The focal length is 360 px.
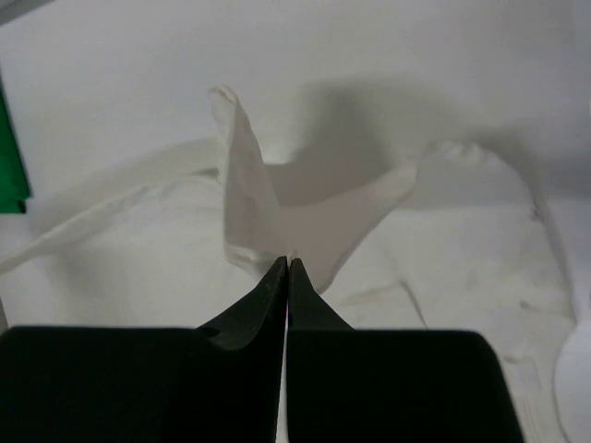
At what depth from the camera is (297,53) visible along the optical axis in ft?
1.064

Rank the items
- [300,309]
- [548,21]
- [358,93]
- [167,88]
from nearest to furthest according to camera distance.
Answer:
1. [300,309]
2. [548,21]
3. [358,93]
4. [167,88]

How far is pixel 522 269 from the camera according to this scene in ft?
0.941

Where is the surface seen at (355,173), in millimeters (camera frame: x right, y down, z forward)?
(46, -40, 327)

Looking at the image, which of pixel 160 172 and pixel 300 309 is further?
pixel 160 172

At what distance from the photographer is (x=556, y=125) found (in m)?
0.259

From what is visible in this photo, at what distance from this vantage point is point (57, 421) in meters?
0.029

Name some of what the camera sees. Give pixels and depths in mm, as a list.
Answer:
- peak [304,213]: 354 mm

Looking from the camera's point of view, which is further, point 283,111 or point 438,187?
point 283,111

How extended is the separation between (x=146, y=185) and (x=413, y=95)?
0.320 meters

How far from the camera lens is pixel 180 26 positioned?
36.8cm

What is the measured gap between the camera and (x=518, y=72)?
0.261 m

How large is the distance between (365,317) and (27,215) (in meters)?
0.542

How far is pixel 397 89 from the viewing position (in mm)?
298

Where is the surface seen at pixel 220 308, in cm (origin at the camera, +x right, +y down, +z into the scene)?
(-9.8, 10.6, 42.6)

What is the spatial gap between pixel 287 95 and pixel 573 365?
330 mm

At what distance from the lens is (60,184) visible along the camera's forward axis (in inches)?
19.96

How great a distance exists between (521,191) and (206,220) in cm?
30.7
